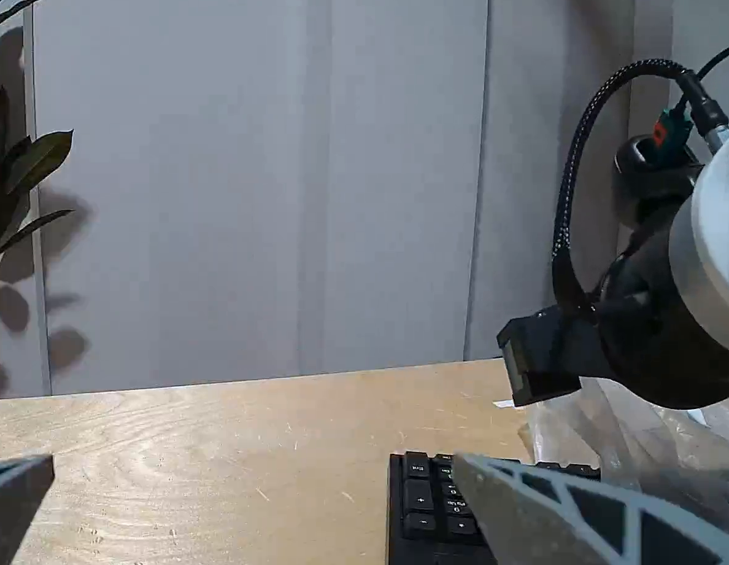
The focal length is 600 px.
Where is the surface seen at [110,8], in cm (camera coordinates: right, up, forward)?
(-68.1, 76.1, 152.9)

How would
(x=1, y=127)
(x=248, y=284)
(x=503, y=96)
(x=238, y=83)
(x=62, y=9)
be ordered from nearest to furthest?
(x=1, y=127) < (x=62, y=9) < (x=238, y=83) < (x=248, y=284) < (x=503, y=96)

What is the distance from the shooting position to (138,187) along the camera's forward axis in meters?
1.655

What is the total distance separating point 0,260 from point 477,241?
4.999ft

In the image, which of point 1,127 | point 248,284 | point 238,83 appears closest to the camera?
point 1,127

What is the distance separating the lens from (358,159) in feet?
5.608

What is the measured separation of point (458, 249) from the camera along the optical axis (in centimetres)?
190.4

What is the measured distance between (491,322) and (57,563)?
2.060 metres

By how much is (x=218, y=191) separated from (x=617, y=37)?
158.6 centimetres

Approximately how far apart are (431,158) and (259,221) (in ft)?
1.795

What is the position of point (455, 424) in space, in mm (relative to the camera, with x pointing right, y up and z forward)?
(74, -111, 476)

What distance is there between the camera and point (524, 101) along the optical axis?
211.7 cm

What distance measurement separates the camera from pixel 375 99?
5.561 feet

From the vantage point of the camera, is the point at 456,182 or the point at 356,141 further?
the point at 456,182

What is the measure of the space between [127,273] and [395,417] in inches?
55.66

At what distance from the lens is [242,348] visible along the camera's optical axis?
186.9 cm

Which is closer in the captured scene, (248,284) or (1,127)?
(1,127)

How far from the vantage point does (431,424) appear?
0.473 metres

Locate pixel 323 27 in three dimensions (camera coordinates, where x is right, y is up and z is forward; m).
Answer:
(-0.100, 0.702, 1.629)

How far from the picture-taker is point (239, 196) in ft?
5.822

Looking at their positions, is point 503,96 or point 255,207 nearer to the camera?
point 255,207

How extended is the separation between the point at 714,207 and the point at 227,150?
1659mm

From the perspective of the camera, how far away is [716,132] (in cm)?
24.4
